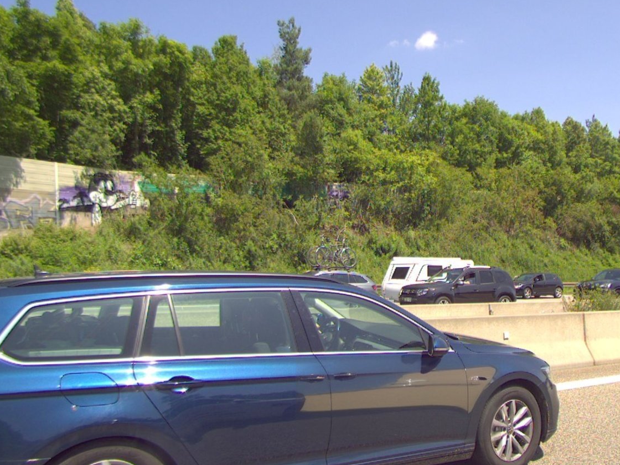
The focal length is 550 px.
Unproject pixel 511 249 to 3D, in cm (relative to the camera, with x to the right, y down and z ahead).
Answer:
(1684, 138, 4406)

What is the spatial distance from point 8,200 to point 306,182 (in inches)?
719

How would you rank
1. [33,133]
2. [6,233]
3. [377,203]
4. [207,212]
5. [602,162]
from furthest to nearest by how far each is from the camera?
[602,162] > [377,203] > [207,212] > [33,133] > [6,233]

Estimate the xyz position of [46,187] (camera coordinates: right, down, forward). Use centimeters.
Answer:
(-1412, -228, 3115)

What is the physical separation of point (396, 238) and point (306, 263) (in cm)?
864

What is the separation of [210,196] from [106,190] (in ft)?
19.4

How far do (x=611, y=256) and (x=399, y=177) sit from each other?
2337 centimetres

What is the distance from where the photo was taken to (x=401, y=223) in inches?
1719

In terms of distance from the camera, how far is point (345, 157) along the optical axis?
4376cm

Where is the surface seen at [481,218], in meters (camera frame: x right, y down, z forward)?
(13.57, -1.06, 42.18)

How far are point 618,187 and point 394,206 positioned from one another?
28.0m

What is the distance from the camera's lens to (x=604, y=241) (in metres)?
50.7

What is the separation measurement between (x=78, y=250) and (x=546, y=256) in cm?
3631

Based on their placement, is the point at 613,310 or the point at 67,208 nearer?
the point at 613,310

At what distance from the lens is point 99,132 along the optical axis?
1321 inches

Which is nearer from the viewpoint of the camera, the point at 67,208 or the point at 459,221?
the point at 67,208

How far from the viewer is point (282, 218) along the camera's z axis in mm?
36701

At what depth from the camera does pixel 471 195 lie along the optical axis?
45.5m

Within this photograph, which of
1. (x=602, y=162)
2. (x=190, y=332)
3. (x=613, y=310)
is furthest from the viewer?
(x=602, y=162)

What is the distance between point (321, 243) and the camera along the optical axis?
36.6 m

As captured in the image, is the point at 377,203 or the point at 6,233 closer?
the point at 6,233

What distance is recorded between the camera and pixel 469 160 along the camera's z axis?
174ft

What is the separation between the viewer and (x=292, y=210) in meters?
36.6
